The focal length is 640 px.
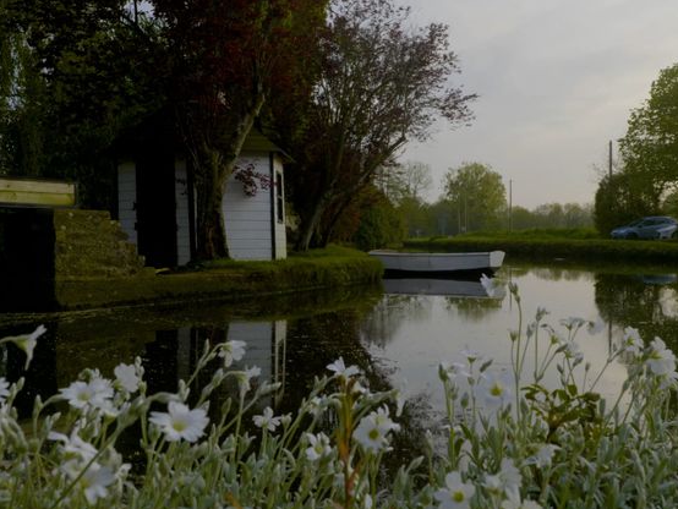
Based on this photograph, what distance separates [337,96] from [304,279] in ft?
28.1

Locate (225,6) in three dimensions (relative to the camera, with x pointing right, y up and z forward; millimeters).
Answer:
(-2458, 5384, 14031)

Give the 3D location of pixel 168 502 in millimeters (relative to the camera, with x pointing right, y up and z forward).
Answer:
(-578, -839, 2197)

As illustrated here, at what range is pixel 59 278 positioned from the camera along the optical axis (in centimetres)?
1090

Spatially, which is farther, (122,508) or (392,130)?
(392,130)

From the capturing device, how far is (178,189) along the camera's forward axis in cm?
1770

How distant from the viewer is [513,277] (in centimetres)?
2152

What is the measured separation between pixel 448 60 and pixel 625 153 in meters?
18.6

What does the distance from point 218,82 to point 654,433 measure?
13394 millimetres

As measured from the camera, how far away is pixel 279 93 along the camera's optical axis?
66.3 feet

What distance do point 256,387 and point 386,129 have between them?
17686mm

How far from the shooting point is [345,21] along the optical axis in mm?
21563

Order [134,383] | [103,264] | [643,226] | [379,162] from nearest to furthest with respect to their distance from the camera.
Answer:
1. [134,383]
2. [103,264]
3. [379,162]
4. [643,226]

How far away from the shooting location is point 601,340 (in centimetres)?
833

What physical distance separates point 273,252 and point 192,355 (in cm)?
1072

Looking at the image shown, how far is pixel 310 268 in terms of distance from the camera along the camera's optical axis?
16204 mm

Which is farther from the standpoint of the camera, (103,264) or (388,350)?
(103,264)

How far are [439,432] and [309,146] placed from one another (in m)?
18.3

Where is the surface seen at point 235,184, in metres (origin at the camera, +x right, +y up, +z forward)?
(-2.82, 1.92, 17.64)

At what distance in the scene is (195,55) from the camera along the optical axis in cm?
1461

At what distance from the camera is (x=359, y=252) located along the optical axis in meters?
22.9

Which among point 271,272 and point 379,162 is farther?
point 379,162

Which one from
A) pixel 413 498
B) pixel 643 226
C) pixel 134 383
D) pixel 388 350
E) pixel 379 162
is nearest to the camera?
pixel 134 383
